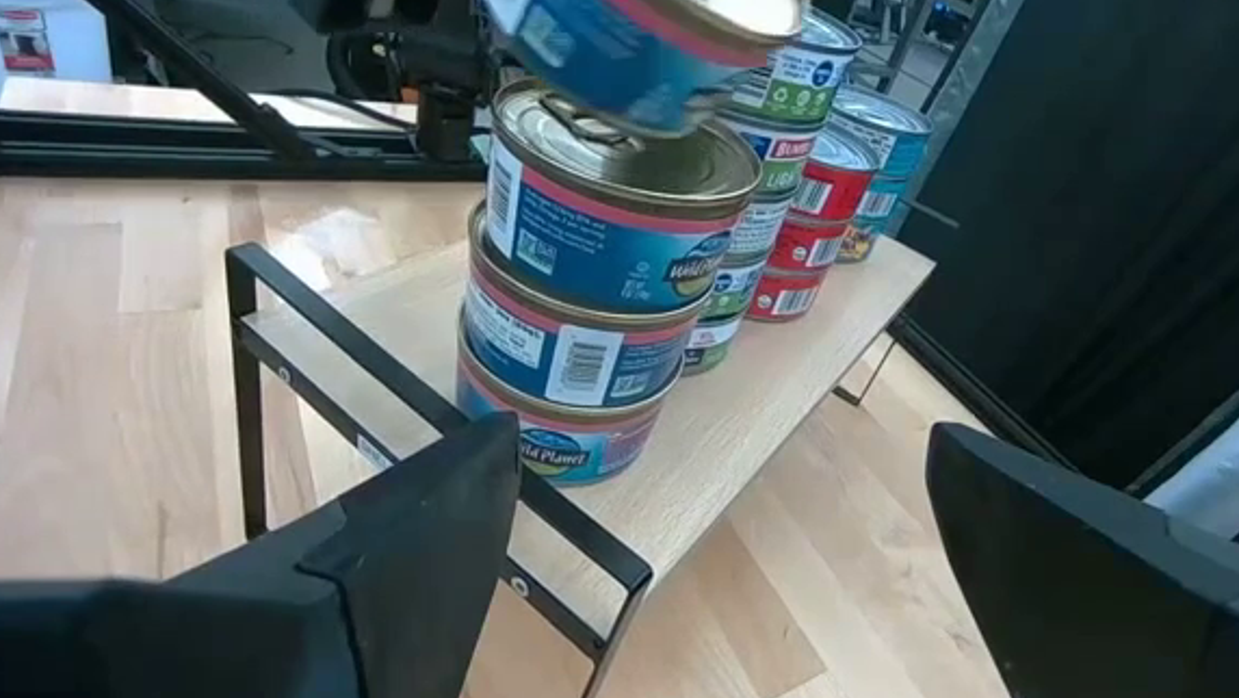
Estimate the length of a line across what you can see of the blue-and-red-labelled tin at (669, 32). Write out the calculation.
True size ≈ 6.8 cm
Edge pixels: (505, 32), (796, 32)
Size in pixels = 796 − 505 = 291 px
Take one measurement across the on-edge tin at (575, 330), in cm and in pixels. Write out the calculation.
True size ≈ 7.4 cm
Edge pixels: (468, 285), (674, 372)
Size in pixels = √((674 − 468)² + (372 − 285)²) = 224 px
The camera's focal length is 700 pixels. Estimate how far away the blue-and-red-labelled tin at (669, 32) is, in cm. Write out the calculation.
Distance from the camera = focal length × true size / size in pixels = 700 × 6.8 / 291 = 16.4 cm
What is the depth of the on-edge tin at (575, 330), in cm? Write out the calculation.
Distance from the camera = focal length × true size / size in pixels = 700 × 7.4 / 224 = 23.1 cm
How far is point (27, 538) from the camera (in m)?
0.331
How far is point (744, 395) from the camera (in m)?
0.330
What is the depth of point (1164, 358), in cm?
131.1
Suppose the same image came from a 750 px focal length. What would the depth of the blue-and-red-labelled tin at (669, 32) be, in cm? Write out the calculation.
Distance from the camera = focal length × true size / size in pixels = 750 × 6.8 / 291 = 17.5 cm
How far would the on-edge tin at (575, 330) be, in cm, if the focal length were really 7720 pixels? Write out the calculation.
Distance from the camera = focal length × true size / size in pixels = 7720 × 7.4 / 224 = 255.0 cm
